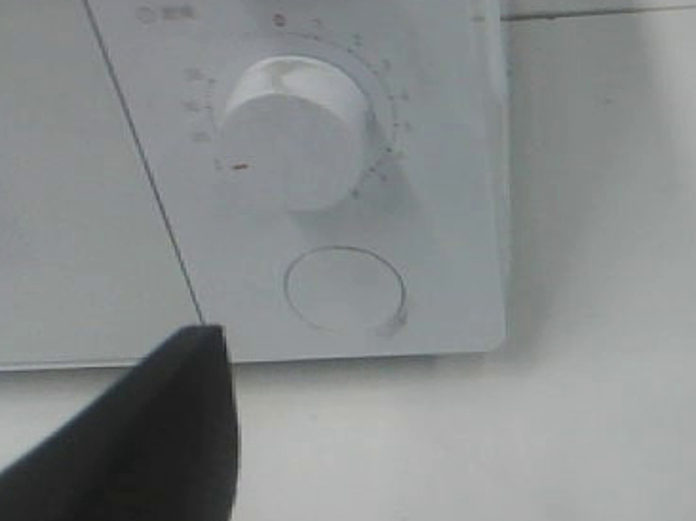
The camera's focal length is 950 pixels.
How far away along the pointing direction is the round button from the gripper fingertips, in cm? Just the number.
14.6

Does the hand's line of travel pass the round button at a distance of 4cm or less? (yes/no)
no

